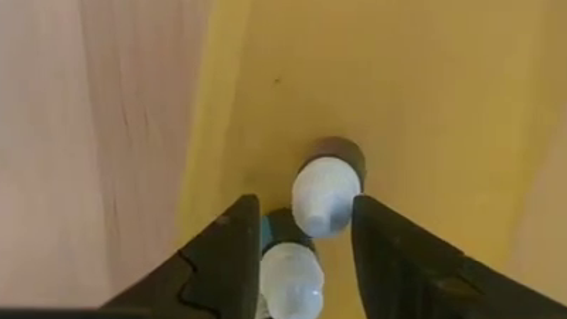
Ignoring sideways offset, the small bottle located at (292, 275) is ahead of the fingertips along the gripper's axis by 0.6cm.
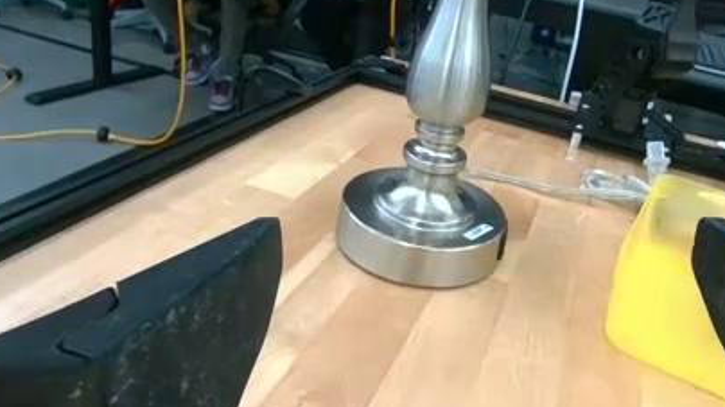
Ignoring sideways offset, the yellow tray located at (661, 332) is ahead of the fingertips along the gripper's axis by 20.4cm.
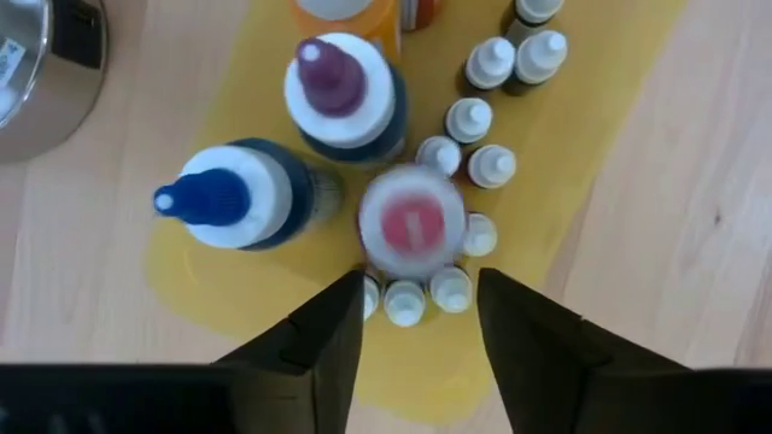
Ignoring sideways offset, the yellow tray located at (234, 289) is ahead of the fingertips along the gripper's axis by 8.9cm.
